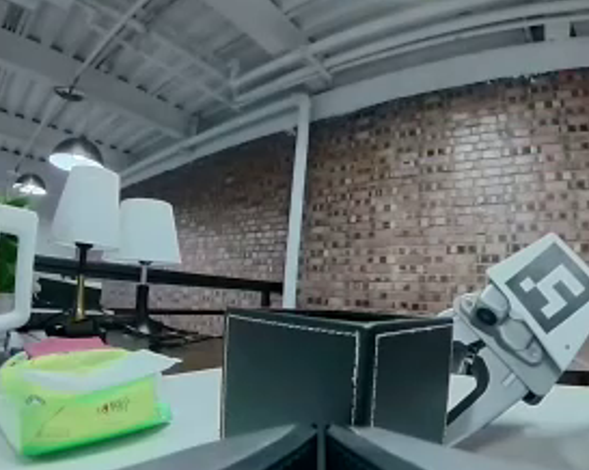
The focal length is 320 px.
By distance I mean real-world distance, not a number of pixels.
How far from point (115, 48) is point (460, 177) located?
3.334 metres

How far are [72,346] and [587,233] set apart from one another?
2715 millimetres

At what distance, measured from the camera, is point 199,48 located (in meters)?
2.819

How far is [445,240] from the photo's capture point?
2322 millimetres

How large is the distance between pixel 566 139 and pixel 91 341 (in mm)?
2893

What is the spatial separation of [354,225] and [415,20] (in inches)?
65.52

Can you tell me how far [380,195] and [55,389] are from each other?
105.78 inches

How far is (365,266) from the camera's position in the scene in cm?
264.2

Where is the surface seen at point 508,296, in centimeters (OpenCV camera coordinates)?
(15.8, 4.4, 21.0)

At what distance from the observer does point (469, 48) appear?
2406mm

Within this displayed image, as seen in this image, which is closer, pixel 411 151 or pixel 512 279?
pixel 512 279

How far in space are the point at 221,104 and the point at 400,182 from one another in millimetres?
2367

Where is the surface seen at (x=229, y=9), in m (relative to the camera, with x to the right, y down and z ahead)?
(-0.477, -1.619, 2.103)

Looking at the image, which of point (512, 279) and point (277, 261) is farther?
point (277, 261)

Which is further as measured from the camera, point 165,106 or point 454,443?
point 165,106

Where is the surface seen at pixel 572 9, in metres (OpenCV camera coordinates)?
(1.825, -1.579, 1.535)

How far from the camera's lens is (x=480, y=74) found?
2.320 m

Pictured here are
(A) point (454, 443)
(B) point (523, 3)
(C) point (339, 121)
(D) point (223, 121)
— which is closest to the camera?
(A) point (454, 443)

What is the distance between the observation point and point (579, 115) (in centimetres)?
188.6

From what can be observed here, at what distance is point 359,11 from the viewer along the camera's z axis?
2319 mm

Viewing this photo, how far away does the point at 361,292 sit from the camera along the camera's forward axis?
2619mm

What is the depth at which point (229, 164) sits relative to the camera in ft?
12.261

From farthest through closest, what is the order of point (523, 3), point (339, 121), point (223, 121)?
point (223, 121), point (339, 121), point (523, 3)
